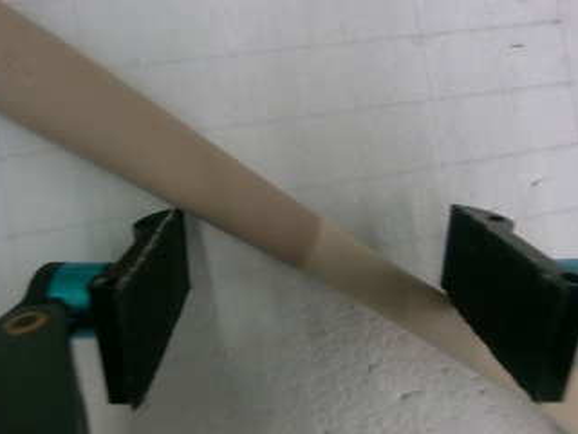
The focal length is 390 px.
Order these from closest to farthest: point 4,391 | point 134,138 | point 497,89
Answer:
point 4,391 < point 134,138 < point 497,89

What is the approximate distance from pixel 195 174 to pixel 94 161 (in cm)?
2.9

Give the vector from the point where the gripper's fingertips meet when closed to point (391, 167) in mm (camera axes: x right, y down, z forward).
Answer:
(25, -21, 1)

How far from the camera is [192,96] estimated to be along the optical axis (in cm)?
10.5

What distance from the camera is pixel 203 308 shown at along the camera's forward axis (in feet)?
0.34

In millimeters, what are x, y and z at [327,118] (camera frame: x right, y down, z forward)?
(11, -28, 110)

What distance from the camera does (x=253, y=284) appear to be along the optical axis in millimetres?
105

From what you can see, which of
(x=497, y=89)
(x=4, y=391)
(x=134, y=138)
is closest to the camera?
(x=4, y=391)

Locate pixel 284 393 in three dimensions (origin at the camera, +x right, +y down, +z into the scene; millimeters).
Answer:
(-1, 47, 105)

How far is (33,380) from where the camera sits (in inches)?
1.84

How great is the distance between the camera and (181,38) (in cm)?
10.5

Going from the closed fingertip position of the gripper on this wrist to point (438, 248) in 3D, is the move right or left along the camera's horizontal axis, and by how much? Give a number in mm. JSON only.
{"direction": "right", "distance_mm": 38}

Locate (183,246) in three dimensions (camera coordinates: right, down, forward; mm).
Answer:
(-25, 7, 93)

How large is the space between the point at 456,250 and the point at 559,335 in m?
0.03

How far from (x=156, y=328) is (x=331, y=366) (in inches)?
2.16

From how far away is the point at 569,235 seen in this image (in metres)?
0.12

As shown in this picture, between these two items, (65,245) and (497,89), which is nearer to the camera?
(65,245)

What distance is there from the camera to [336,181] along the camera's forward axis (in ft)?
0.36

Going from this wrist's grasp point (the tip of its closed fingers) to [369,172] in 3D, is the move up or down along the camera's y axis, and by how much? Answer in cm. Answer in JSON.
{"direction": "up", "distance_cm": 1.9}

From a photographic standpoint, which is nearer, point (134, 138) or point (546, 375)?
point (546, 375)

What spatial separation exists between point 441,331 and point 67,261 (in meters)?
0.10

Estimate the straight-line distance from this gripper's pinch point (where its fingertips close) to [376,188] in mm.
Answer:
25

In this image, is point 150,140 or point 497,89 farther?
point 497,89

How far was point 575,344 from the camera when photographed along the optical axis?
0.06m

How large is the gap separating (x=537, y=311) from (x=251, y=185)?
0.07 meters

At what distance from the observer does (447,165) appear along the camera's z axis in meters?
0.12
